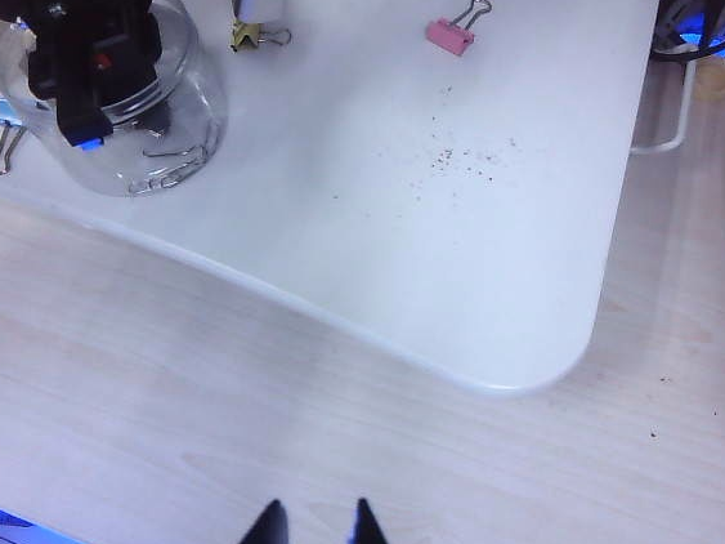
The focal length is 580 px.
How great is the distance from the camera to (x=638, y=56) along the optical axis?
357mm

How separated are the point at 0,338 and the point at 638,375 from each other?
0.378 m

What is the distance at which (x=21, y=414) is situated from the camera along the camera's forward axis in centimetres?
34.0

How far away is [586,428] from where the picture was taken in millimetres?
323

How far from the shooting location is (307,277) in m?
0.305

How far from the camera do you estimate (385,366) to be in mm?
342

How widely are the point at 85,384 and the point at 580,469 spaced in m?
0.283

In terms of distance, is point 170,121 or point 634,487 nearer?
point 634,487

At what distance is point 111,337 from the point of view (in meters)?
0.357

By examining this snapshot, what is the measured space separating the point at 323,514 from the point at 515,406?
0.121 metres

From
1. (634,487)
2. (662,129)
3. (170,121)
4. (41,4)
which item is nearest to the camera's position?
(41,4)

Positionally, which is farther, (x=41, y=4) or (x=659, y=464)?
(x=659, y=464)

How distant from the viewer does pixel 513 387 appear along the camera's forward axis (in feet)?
0.908

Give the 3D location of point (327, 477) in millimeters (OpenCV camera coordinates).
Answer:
(-19, 111, 318)

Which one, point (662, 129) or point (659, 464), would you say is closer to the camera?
point (659, 464)

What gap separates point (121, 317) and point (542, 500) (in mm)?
265

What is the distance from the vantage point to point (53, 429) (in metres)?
0.335

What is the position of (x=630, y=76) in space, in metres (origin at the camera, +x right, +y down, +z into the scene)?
(0.161, -0.117, 0.351)

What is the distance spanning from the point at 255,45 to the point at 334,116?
0.074 meters

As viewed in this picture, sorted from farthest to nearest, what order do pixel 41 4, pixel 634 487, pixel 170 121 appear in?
pixel 170 121 → pixel 634 487 → pixel 41 4

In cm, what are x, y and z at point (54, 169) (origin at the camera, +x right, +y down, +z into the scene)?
(-17.5, -5.8, 34.1)

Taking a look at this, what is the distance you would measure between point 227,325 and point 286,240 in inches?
3.04

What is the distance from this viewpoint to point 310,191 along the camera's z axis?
1.073 ft
